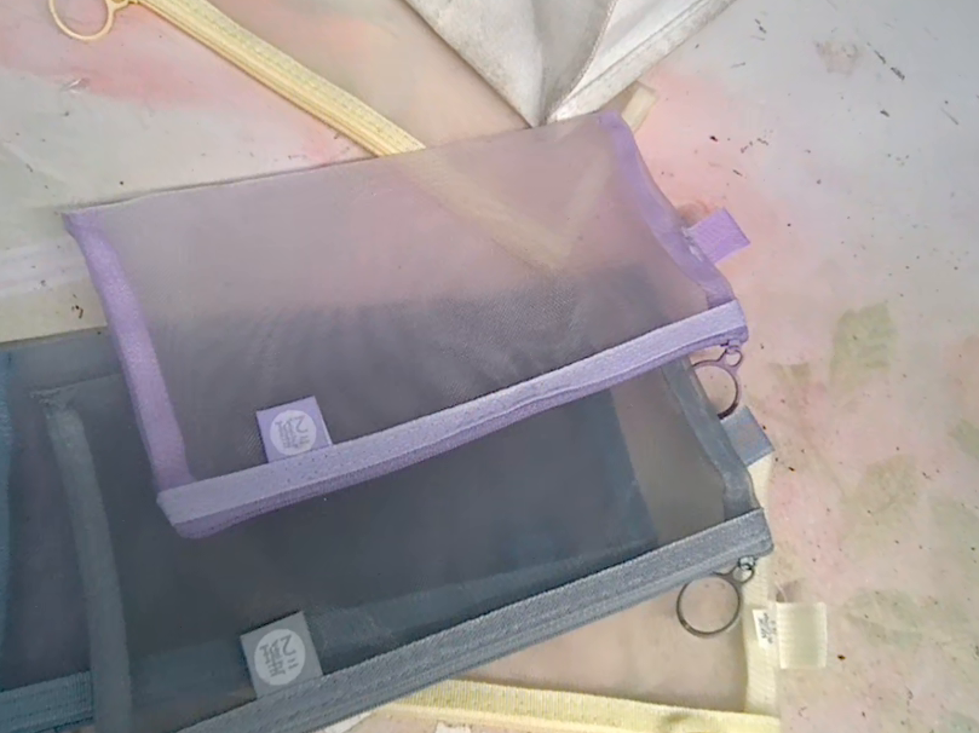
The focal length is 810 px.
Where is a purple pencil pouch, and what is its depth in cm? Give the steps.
Location: (351, 315)
Endpoints: (126, 378), (665, 200)
Apparent span = √((665 − 126)² + (378 − 200)²) = 568 px
Physical span ≈ 22.1 cm
Depth = focal length × physical span ÷ apparent span = 810 × 22.1 ÷ 568 = 31.5 cm
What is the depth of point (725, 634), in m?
0.295
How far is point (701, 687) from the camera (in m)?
0.288
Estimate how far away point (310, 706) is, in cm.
24.4
